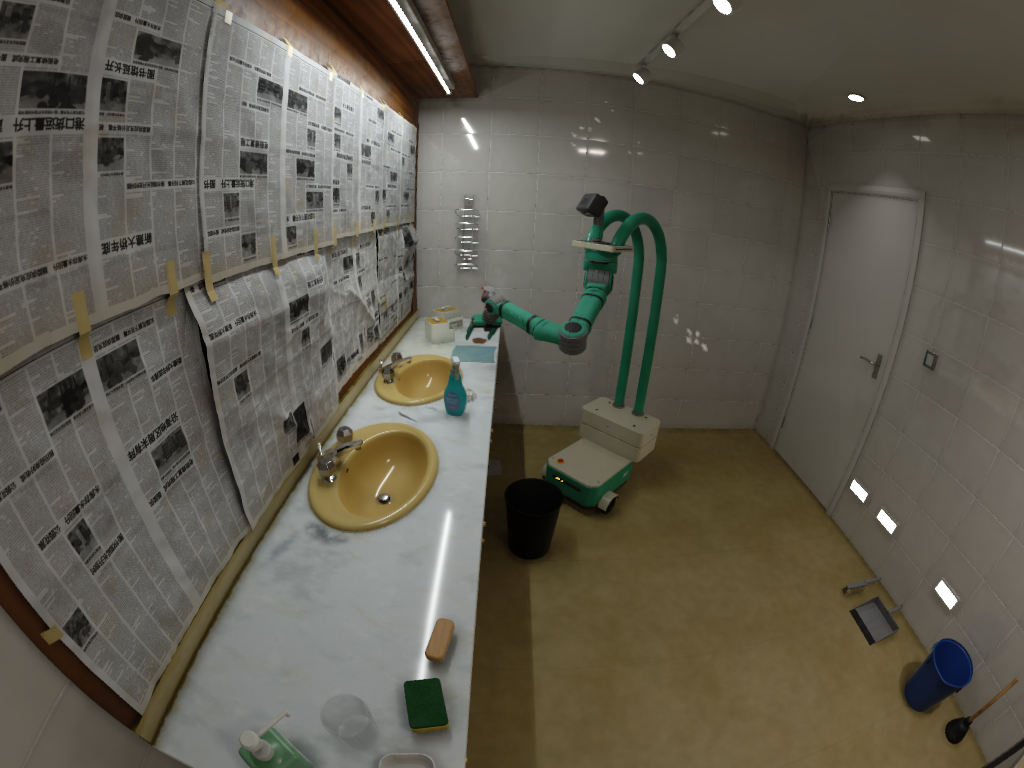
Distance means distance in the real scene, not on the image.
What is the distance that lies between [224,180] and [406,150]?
1593 millimetres

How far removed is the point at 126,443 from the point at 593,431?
2296mm

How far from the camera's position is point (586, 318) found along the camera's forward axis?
5.132 ft

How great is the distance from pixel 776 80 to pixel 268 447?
9.262ft

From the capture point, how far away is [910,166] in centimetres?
130.6

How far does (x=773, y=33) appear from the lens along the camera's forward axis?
106.3 cm

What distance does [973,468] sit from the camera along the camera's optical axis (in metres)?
1.035

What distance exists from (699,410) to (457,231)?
2.241 metres

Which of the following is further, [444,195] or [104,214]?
[444,195]

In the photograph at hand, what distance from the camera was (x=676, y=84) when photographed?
2.053 meters

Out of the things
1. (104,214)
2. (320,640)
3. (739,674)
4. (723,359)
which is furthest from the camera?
(723,359)

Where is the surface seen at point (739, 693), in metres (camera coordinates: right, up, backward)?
(0.897, -1.220, -1.156)

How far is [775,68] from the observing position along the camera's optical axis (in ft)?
4.583

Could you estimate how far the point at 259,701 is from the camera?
500 millimetres

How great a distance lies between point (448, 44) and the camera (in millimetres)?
1309

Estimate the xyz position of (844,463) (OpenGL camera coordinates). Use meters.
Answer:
(2.095, -0.501, -2.019)

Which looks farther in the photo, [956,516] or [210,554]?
[956,516]

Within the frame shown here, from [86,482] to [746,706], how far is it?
201.9 cm

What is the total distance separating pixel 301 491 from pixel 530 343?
6.609 feet

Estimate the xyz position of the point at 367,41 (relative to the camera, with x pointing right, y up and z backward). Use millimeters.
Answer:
(-575, 1362, -1200)

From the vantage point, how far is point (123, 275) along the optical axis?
428 mm

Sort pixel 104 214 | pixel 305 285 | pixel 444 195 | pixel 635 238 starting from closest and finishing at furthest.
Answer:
pixel 104 214
pixel 305 285
pixel 635 238
pixel 444 195
